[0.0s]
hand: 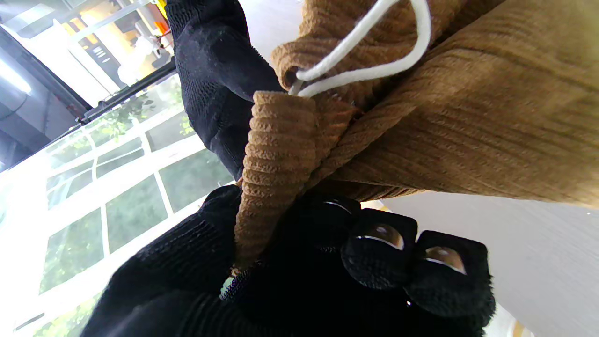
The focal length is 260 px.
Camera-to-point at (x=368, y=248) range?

7 cm.

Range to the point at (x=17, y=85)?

284 cm.

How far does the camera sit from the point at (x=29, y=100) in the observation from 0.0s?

311 cm.

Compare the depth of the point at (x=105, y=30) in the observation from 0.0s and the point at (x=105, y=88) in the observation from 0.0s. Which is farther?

The point at (x=105, y=88) in the observation from 0.0s.

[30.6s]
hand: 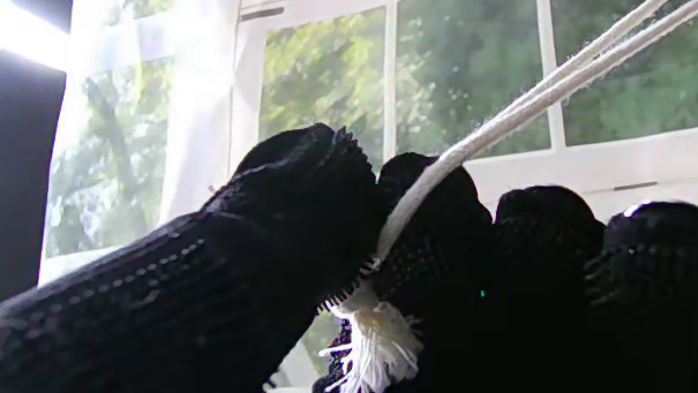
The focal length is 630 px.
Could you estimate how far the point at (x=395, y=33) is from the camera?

69 cm.

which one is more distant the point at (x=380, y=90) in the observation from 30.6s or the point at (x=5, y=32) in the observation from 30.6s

The point at (x=5, y=32) in the observation from 30.6s.

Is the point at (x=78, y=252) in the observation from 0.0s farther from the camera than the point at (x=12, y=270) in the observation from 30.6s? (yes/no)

No.

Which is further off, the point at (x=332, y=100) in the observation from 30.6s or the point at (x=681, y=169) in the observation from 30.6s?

The point at (x=332, y=100) in the observation from 30.6s.

